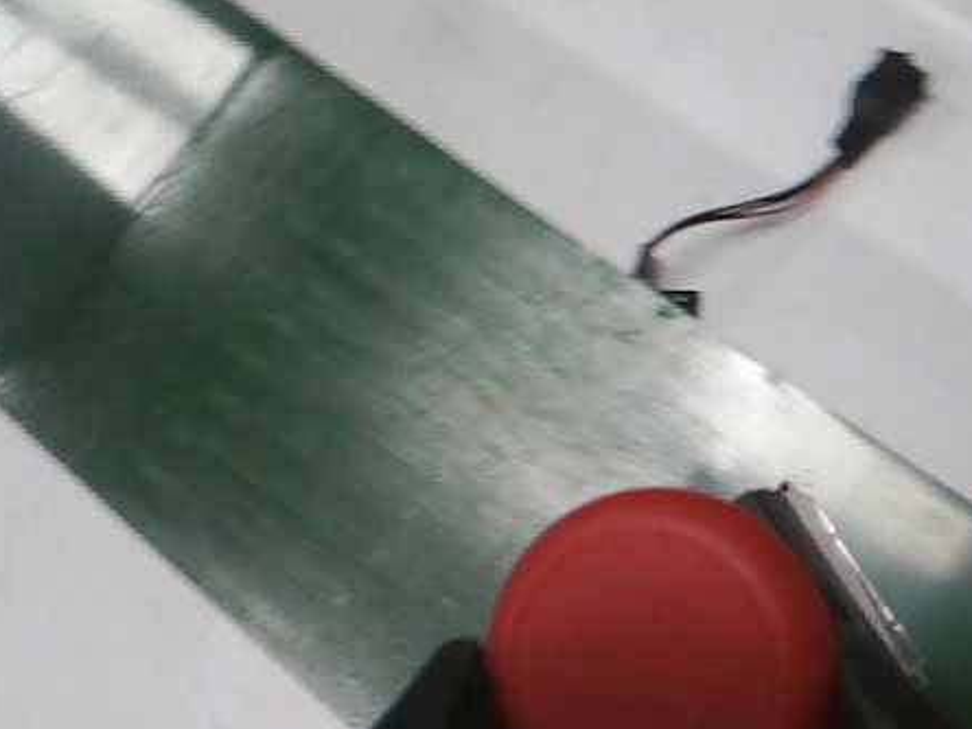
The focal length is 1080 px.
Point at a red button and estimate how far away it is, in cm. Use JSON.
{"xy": [664, 646], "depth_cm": 10.8}
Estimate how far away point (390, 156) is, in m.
0.340
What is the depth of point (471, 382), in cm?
31.6
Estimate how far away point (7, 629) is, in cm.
40.0
